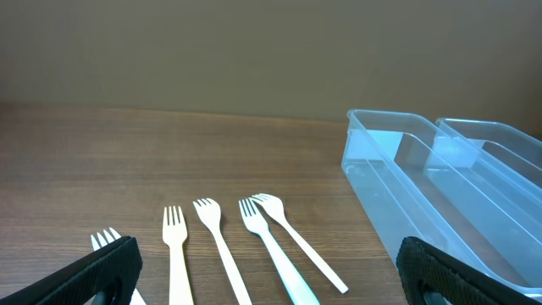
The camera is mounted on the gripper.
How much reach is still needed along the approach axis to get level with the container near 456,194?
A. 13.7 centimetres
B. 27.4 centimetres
B
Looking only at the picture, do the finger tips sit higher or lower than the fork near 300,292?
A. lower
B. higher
B
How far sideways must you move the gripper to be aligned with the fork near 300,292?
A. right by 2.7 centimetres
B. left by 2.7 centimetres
A
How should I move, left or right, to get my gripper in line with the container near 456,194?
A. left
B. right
B
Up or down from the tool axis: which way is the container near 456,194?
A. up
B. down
B
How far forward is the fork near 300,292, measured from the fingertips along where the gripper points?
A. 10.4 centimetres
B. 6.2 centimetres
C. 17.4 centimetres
A
